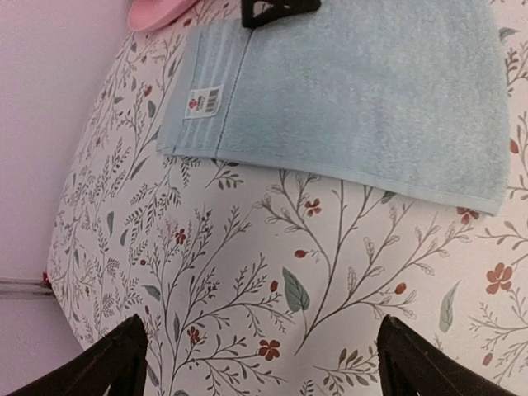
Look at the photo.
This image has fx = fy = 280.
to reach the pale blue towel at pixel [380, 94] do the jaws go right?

Yes.

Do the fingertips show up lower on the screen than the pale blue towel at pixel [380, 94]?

Yes.

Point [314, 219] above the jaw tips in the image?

Yes.

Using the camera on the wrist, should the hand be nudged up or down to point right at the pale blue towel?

Up.

